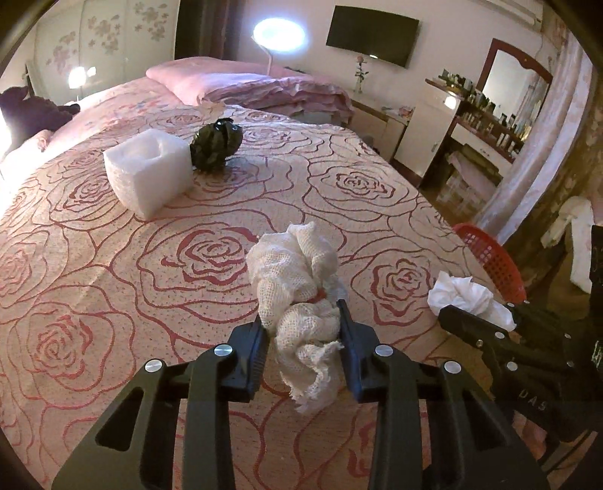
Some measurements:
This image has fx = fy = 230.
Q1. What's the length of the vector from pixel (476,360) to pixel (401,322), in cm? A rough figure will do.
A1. 9 centimeters

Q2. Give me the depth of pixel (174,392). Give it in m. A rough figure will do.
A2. 0.06 meters

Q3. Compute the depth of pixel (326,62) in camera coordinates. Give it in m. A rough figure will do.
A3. 1.89 meters

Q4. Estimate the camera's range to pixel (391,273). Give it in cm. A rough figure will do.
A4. 18 centimeters

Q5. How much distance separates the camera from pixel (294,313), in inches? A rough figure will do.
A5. 4 inches

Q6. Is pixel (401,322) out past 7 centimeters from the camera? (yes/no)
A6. yes

